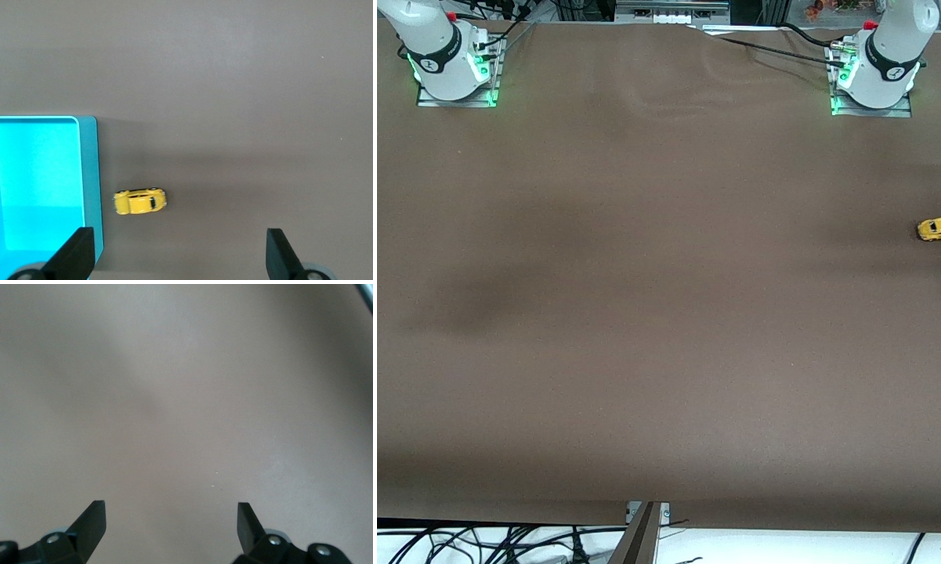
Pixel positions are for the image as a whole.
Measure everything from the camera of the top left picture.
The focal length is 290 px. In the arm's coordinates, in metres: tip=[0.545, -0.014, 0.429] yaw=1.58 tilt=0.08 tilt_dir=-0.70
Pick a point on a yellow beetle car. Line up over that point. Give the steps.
Yellow beetle car: at (140, 201)
Where the gripper would land: (206, 123)
Gap right in the image ~ -0.127 m
Gap up in the image ~ -0.141 m
Image right, in the arm's axes = (cos(yaw), sin(yaw)) = (cos(1.58), sin(1.58)) = (-0.009, 1.000)
Image up, in the arm's axes = (-sin(yaw), cos(yaw)) = (-1.000, -0.009)
Move = gap right * image right + gap up * image up = -0.127 * (-0.009, 1.000) + (-0.141) * (-1.000, -0.009) = (0.142, -0.126) m
New position = tip + move = (0.545, -0.014) + (0.142, -0.126) = (0.687, -0.140) m
Distance to move = sqrt(0.142**2 + (-0.126)**2) = 0.190 m
Lined up before moving (within 0.02 m)? 0.190 >= 0.02, so no
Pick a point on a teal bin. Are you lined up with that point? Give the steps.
Teal bin: at (88, 189)
Where the gripper would land: (206, 123)
Gap right in the image ~ -0.223 m
Gap up in the image ~ -0.114 m
Image right, in the arm's axes = (cos(yaw), sin(yaw)) = (cos(1.58), sin(1.58)) = (-0.009, 1.000)
Image up, in the arm's axes = (-sin(yaw), cos(yaw)) = (-1.000, -0.009)
Move = gap right * image right + gap up * image up = -0.223 * (-0.009, 1.000) + (-0.114) * (-1.000, -0.009) = (0.116, -0.222) m
New position = tip + move = (0.545, -0.014) + (0.116, -0.222) = (0.661, -0.236) m
Distance to move = sqrt(0.116**2 + (-0.222)**2) = 0.250 m
Lined up (within 0.02 m)? 0.250 >= 0.02, so no
